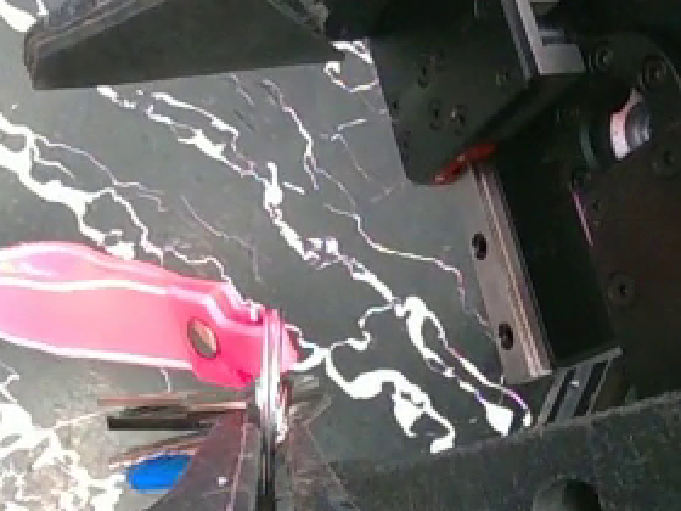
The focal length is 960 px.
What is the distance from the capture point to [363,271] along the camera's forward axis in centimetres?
47.9

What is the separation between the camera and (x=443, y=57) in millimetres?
196

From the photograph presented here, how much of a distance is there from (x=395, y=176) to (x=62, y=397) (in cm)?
20.6

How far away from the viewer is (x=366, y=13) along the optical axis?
0.209 m

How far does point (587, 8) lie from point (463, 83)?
0.027 meters

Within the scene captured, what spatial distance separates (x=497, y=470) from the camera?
0.138m

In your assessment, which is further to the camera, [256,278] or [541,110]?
[256,278]

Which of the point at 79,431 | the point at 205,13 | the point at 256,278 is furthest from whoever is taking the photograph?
the point at 256,278

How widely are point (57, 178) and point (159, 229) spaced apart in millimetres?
50

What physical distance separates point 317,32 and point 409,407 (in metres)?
0.304

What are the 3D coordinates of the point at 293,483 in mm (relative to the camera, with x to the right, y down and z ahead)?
(-5, 26, 106)

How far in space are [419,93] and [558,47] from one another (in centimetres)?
3.6

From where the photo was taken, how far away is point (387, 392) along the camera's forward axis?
47.6cm

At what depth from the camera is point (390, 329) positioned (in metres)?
0.482

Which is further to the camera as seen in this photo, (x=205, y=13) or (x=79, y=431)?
(x=79, y=431)

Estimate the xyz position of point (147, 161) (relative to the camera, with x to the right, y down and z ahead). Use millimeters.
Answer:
(-86, -41, 423)

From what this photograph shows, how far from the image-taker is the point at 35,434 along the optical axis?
1.241 feet

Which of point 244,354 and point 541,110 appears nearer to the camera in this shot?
point 244,354

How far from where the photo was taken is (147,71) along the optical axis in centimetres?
19.7

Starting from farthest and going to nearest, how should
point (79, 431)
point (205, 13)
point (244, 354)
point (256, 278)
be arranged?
1. point (256, 278)
2. point (79, 431)
3. point (205, 13)
4. point (244, 354)

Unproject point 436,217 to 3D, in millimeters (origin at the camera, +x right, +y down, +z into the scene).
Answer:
(50, -19, 509)

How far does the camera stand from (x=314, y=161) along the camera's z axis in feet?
1.547

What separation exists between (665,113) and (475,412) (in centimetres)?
35.8
